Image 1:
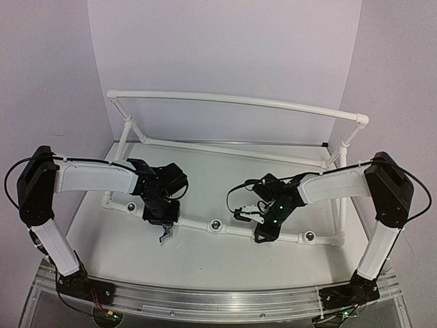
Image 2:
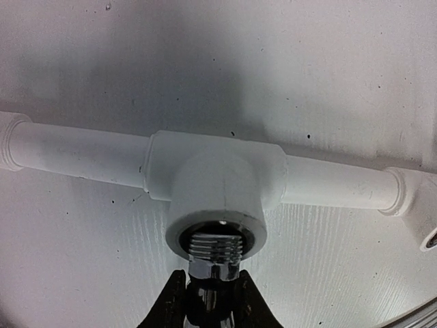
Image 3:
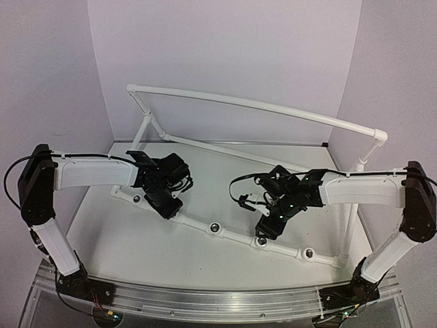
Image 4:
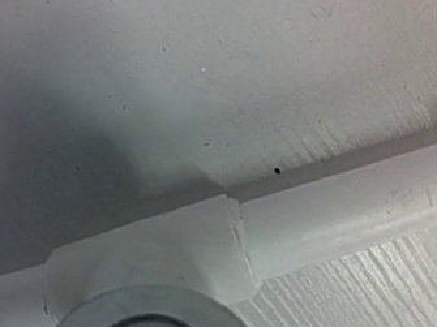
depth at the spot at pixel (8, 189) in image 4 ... 15.6cm
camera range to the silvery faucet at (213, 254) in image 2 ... 7.3cm
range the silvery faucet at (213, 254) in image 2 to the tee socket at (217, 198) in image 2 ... 1.9cm
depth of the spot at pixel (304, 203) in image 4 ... 13.2cm
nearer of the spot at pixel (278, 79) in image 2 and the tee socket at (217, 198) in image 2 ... the tee socket at (217, 198) in image 2
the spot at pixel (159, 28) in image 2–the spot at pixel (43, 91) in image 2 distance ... 8.3cm
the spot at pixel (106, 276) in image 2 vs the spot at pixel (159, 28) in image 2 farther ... the spot at pixel (106, 276) in image 2
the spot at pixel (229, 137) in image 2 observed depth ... 12.9cm
